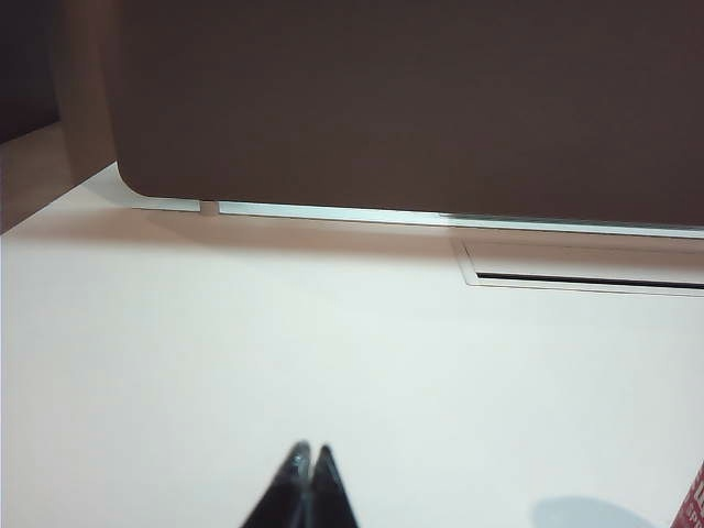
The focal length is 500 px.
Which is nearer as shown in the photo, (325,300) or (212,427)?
(212,427)

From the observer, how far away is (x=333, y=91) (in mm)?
541

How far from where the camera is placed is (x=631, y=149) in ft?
1.869

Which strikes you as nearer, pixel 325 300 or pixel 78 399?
pixel 78 399

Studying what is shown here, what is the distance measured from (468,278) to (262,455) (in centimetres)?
29.5

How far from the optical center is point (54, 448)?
0.299 meters

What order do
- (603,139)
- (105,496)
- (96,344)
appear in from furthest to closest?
(603,139) > (96,344) > (105,496)

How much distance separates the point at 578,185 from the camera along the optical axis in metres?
0.595

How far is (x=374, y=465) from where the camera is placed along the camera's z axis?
30.0 cm

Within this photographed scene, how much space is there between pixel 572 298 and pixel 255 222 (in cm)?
37.7

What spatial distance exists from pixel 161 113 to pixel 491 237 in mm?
413

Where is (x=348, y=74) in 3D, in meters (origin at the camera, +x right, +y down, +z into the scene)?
(-0.014, -0.203, 0.531)

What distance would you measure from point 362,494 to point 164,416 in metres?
0.140

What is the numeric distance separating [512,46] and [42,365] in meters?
0.509

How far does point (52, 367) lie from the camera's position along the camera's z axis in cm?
36.5

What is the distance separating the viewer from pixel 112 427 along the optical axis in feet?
1.041

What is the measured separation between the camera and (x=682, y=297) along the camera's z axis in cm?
50.7

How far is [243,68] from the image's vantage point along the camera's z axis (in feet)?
1.740

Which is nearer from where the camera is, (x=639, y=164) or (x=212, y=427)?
(x=212, y=427)

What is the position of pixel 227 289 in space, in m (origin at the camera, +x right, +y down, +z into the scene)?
(-0.128, 0.023, 0.476)

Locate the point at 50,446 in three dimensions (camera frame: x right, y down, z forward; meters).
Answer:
(-0.187, 0.109, 0.301)

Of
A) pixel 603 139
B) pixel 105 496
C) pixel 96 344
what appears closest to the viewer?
pixel 105 496

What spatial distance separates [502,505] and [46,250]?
50.4cm
